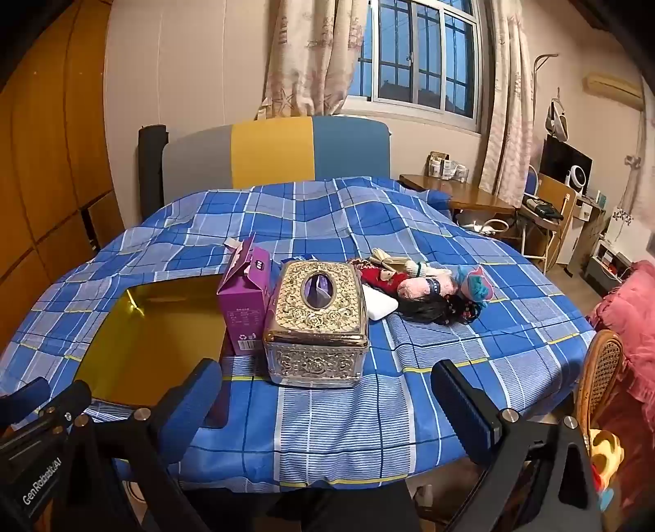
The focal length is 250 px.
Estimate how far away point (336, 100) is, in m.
1.017
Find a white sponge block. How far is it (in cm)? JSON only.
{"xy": [380, 305], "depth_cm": 42.0}
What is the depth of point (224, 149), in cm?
96.9
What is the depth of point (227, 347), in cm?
32.5
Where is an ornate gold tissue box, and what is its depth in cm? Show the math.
Pixel: (317, 322)
Edge pixels: (265, 324), (367, 324)
Size in pixels = 367 − 265 = 102 px
True size ≈ 11.6 cm
Depth = focal length × true size / size in pixels = 250 × 11.6 / 102 = 28.4 cm
